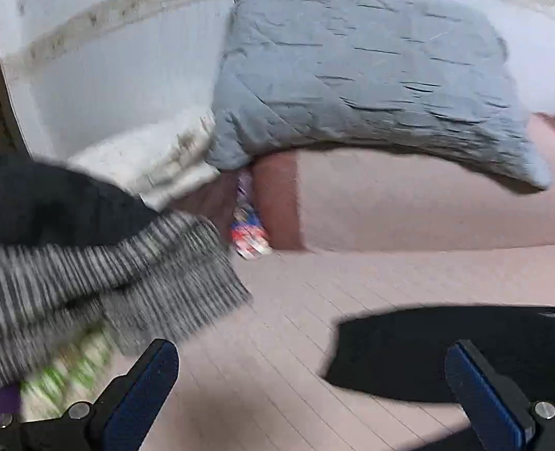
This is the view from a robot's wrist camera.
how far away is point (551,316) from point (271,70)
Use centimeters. They're about 64.2 centimeters apart.
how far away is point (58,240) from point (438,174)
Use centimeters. They're about 60.9 centimeters apart.
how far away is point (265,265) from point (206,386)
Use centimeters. They're about 25.2 centimeters apart.
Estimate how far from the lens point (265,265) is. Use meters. Around 0.583 meters.
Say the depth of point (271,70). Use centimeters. 49.7 centimeters, roughly.
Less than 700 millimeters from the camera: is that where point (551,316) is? Yes.
